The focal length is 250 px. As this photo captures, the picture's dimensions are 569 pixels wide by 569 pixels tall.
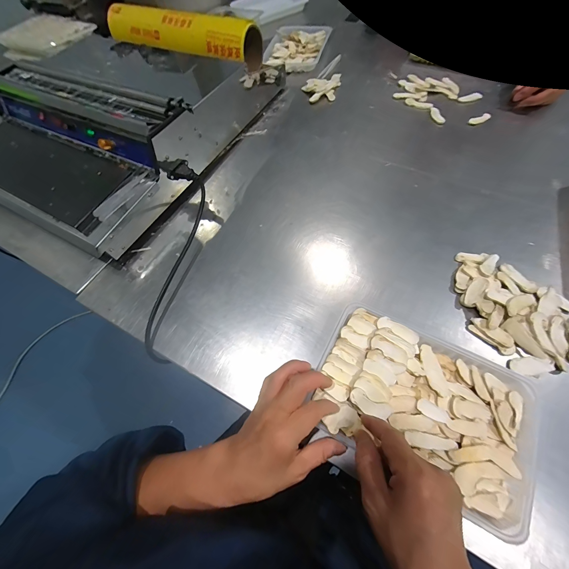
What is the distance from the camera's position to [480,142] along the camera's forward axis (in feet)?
1.638

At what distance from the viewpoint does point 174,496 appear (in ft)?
0.806

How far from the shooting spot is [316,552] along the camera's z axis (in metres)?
0.241

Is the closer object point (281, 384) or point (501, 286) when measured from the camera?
point (281, 384)

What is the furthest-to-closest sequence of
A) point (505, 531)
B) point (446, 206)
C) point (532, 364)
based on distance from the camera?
point (446, 206) > point (532, 364) > point (505, 531)

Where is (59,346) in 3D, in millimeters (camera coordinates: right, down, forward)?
(-1093, 303, 1202)

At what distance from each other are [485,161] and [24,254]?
0.885 meters

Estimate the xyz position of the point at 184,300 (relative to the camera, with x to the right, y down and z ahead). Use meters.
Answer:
(-0.155, 0.025, 0.384)

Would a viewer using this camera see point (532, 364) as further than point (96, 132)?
No

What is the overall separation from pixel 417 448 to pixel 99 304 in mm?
469

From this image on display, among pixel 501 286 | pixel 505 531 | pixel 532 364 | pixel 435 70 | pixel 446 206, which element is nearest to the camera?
pixel 505 531

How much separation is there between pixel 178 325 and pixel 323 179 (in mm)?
365

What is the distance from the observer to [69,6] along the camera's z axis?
663 mm

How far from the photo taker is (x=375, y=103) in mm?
566

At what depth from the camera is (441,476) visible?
0.190 meters

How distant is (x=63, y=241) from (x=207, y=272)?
27.8 centimetres

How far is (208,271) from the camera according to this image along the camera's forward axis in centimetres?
40.2

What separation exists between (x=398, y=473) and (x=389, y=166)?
19.47 inches

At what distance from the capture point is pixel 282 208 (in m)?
0.447

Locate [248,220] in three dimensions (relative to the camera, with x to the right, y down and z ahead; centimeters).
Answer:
(-6.5, -11.6, 44.7)

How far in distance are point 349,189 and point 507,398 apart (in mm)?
382

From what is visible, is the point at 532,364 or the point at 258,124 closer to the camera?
the point at 532,364

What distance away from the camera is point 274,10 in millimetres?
846
